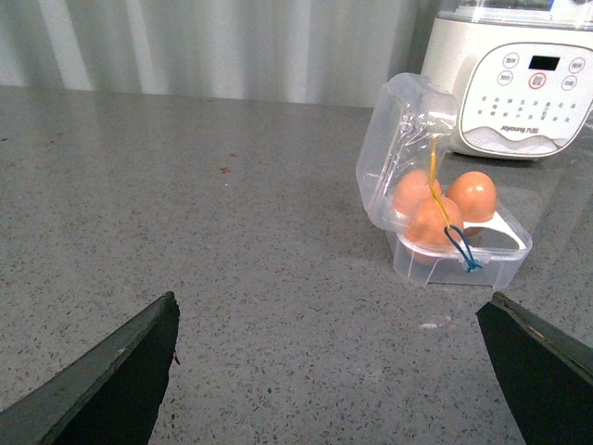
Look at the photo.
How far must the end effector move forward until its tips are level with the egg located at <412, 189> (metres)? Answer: 0.148
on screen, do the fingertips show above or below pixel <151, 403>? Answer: above
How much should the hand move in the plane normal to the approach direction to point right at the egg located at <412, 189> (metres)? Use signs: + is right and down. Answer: 0.069, 0.031
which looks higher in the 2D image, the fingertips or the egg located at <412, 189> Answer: the egg located at <412, 189>
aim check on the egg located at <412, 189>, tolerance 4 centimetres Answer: no
